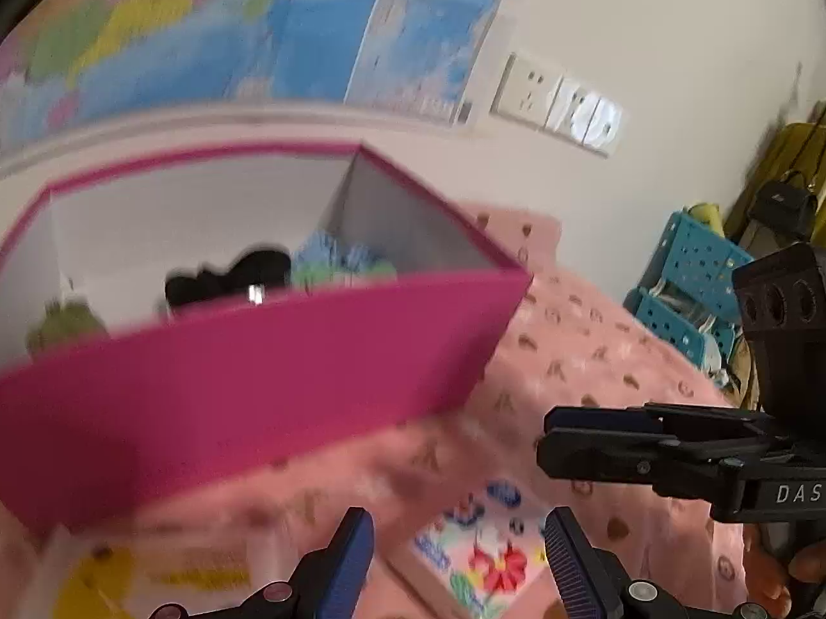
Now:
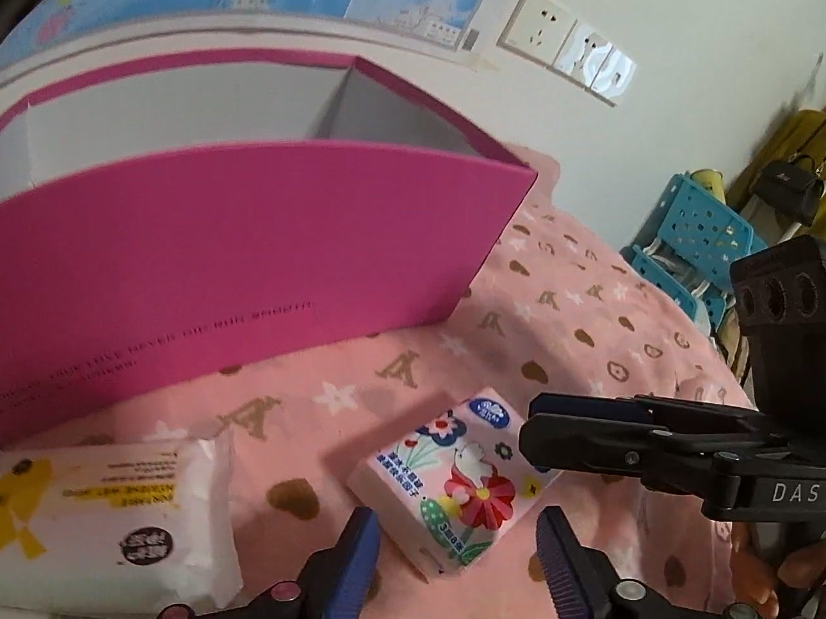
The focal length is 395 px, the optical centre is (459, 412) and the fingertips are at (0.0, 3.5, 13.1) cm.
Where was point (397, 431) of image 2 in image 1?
[427, 516]
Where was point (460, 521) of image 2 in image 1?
[483, 589]
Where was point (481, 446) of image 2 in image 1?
[497, 524]
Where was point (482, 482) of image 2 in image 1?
[499, 555]
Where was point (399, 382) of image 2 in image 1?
[425, 470]
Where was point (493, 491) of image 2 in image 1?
[509, 561]
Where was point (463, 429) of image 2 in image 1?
[481, 510]
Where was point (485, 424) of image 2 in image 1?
[500, 505]
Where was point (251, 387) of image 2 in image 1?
[299, 480]
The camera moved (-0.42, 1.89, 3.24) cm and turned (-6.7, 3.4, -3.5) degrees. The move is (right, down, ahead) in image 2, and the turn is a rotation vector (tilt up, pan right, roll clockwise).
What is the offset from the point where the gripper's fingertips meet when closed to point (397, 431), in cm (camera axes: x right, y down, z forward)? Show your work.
Match in image 1: (427, 516)
Lens distortion: too large to triangulate
Depth by eye ≈ 17.5 cm
Right of the camera = (x - centre x) * depth / focal length = (397 - 459) * 17.5 / 395 = -2.7 cm
Down from the camera = (y - centre y) * depth / focal length = (431 - 412) * 17.5 / 395 = 0.8 cm
From the fingertips = (right, down, depth) - fingertips = (-2.7, 0.8, 17.5) - (0.0, 3.5, 13.1) = (-2.7, -2.7, 4.4) cm
Is that point where the fingertips would close? no
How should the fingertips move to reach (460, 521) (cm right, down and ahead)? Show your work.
Match in image 1: (483, 589)
Lens distortion: too large to triangulate
Depth by eye ≈ 13.2 cm
Right of the camera = (x - centre x) * depth / focal length = (460 - 459) * 13.2 / 395 = 0.0 cm
Down from the camera = (y - centre y) * depth / focal length = (521 - 412) * 13.2 / 395 = 3.6 cm
From the fingertips = (right, down, depth) - fingertips = (0.0, 3.6, 13.2) - (0.0, 3.5, 13.1) = (0.0, 0.1, 0.1) cm
Is that point where the fingertips would close? yes
